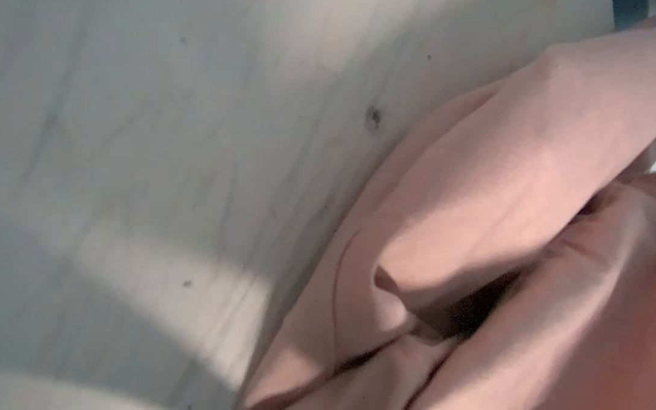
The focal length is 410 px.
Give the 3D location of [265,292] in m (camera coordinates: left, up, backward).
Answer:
(0.014, -0.019, -0.092)

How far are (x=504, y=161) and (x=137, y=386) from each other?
90 millimetres

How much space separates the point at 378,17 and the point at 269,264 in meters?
0.06

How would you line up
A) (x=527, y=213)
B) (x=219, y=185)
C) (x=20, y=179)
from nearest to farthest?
(x=20, y=179) < (x=219, y=185) < (x=527, y=213)

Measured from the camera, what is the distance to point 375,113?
0.328 ft

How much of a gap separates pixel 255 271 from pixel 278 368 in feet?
0.07

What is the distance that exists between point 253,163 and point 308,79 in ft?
0.07

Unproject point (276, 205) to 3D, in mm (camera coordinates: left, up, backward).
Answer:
(11, 0, -87)

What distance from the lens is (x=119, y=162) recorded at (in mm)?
64

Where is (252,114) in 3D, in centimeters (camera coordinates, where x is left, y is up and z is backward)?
(1.5, 1.6, -7.8)

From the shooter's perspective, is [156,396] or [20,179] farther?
[156,396]

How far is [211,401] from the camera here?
89 millimetres

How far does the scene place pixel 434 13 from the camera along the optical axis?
0.10m

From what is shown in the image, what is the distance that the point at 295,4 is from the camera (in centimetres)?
7.8

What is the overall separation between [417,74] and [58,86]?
8.0 centimetres

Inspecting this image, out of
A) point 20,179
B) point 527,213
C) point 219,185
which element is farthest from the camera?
point 527,213

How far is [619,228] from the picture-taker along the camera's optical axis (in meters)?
0.13

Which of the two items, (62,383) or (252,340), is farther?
(252,340)

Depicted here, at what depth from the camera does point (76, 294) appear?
0.211 feet

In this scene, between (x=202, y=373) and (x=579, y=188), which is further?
(x=579, y=188)

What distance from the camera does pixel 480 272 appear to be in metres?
0.11

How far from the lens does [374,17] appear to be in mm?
92
